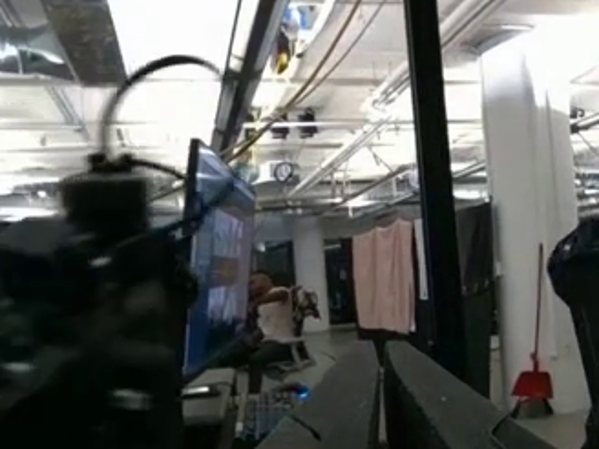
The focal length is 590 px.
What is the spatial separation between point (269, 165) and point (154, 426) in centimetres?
528.0

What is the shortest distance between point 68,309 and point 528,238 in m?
4.190

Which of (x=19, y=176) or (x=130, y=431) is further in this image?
(x=19, y=176)

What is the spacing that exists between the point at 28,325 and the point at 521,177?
4.235 m

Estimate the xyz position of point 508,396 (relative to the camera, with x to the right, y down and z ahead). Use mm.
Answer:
(1581, 1303, 4318)

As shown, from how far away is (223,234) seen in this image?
125.1 cm

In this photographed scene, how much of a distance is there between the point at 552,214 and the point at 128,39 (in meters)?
3.054

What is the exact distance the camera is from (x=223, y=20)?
12.126ft

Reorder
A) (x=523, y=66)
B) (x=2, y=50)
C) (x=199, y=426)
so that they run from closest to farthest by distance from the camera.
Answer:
1. (x=199, y=426)
2. (x=2, y=50)
3. (x=523, y=66)

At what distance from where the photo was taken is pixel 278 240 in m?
5.552

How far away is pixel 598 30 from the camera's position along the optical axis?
4255 mm

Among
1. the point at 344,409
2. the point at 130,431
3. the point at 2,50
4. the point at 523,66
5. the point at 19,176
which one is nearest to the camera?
the point at 344,409

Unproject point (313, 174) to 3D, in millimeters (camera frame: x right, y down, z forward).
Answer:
(136, -464, 5604)

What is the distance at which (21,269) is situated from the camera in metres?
0.350

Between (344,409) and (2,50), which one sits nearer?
(344,409)

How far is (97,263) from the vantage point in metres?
0.362

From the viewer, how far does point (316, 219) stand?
561.6 cm

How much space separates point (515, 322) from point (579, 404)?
0.741 metres

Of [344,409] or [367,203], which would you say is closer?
[344,409]

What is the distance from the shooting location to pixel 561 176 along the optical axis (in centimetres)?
417.0

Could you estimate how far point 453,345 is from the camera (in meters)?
0.730

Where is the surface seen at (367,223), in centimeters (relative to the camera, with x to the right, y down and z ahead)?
(66.5, -0.3, 569.4)
